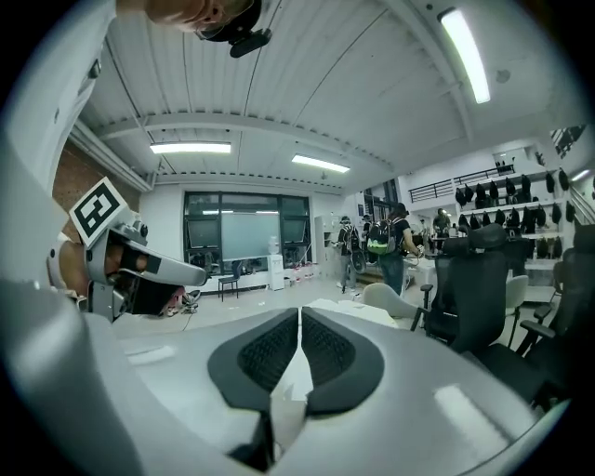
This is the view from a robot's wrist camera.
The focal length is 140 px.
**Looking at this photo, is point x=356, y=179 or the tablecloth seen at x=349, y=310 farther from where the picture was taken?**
Point x=356, y=179.

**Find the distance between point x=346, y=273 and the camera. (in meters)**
Around 3.008 m.

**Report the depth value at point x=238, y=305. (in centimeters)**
Around 242.8 cm.

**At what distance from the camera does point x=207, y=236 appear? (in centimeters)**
Around 326.7 cm.

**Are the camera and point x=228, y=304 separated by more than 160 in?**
No.

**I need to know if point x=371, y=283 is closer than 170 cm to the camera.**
No.

